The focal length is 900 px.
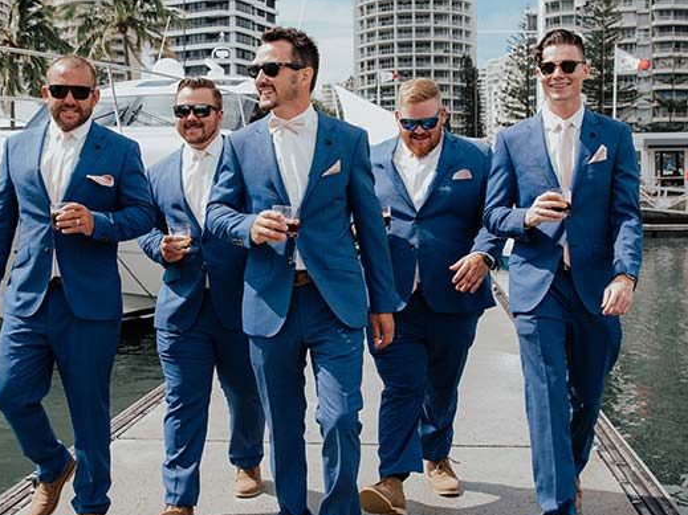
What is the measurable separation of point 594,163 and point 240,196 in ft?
4.63

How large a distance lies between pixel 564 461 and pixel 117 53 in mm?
50544

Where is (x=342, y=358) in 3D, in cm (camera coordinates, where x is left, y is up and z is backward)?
(1, -36, -323)

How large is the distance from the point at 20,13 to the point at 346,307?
4562 centimetres

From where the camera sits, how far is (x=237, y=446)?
4324 mm

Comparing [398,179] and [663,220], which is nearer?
[398,179]

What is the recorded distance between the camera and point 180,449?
3805mm

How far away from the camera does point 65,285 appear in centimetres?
357

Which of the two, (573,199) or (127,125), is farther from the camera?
(127,125)

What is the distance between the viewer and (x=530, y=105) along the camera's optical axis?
65.6 metres

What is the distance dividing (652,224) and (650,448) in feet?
111

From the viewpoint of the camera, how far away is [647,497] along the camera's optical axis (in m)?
4.28

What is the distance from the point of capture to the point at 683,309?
1534 centimetres

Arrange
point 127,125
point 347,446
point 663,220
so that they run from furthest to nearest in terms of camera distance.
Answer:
point 663,220
point 127,125
point 347,446

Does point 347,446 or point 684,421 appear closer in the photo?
point 347,446

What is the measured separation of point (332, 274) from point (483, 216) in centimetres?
100

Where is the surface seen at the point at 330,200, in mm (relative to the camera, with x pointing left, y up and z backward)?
(50, 207, -3257)

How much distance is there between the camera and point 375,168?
435 cm

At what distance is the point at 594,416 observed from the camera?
380 centimetres

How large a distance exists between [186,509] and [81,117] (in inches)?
67.1

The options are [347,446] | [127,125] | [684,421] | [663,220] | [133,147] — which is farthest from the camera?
[663,220]

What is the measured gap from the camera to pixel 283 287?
125 inches

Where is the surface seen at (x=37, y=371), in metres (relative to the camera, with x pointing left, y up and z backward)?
(1.25, -0.47, -3.62)
